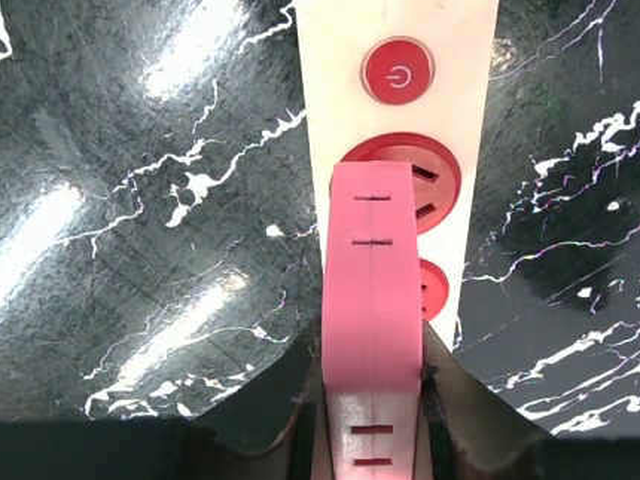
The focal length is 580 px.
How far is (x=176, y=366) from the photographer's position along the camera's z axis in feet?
0.859

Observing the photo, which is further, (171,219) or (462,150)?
(171,219)

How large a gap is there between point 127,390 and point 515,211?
0.621 ft

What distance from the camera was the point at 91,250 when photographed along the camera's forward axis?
21.4 centimetres

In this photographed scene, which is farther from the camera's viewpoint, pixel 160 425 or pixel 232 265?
pixel 232 265

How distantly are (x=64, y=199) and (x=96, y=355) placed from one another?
0.278ft

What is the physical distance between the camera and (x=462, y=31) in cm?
13.2

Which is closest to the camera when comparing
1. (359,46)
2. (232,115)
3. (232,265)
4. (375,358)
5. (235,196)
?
(375,358)

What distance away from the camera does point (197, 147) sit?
18.6cm

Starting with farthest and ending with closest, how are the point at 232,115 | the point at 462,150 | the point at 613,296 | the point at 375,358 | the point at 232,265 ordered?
the point at 613,296, the point at 232,265, the point at 232,115, the point at 462,150, the point at 375,358

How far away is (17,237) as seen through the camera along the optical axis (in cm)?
20.8

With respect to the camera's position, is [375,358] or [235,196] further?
[235,196]

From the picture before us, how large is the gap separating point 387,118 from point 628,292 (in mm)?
161

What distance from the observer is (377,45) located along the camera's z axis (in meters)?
0.133

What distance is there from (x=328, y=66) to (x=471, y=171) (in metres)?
0.051

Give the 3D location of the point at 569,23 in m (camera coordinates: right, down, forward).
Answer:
(0.071, -0.062, 0.160)

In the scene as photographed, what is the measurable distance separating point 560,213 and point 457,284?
5.3 cm

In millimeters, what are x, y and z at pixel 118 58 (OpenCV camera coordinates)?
(-55, -50, 166)

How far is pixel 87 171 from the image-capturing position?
0.625 ft

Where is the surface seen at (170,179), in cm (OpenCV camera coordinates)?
(-4.8, -2.0, 19.3)

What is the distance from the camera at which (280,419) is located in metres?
0.080

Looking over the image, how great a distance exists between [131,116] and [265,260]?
2.77 inches

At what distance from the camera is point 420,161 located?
0.506 ft
